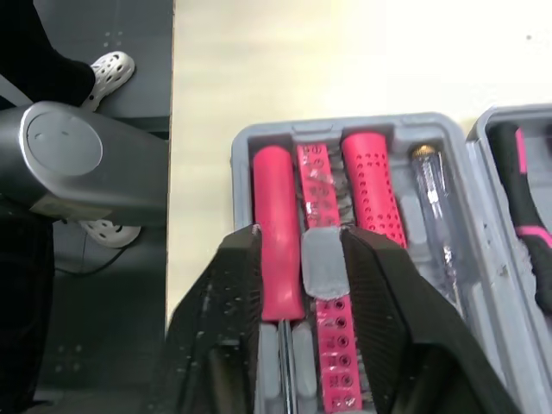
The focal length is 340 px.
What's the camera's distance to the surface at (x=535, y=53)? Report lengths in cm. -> It's roughly 20.8 cm from the lens.
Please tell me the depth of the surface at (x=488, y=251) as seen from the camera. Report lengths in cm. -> Its depth is about 15.4 cm.
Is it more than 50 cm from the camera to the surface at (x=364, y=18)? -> nope
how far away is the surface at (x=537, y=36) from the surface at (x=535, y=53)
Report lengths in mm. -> ~14 mm
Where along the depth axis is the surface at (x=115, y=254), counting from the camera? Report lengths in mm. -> It's roughly 888 mm from the lens.
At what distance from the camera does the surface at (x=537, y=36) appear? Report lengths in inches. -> It's roughly 8.4 in from the lens.
